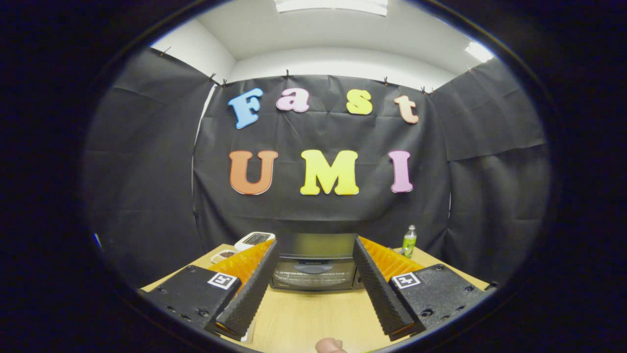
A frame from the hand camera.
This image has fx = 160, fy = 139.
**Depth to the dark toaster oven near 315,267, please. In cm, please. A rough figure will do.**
38

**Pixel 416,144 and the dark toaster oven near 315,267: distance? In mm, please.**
1088

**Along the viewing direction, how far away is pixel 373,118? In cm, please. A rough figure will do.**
103

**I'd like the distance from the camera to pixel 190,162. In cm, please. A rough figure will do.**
84

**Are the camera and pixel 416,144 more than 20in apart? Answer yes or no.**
Yes

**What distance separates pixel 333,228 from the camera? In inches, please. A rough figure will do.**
36

